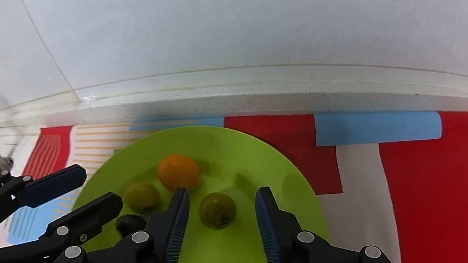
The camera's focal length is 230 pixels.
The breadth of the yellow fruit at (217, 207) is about 2.7 cm.
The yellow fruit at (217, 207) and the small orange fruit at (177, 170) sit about 4.5 cm from each other.
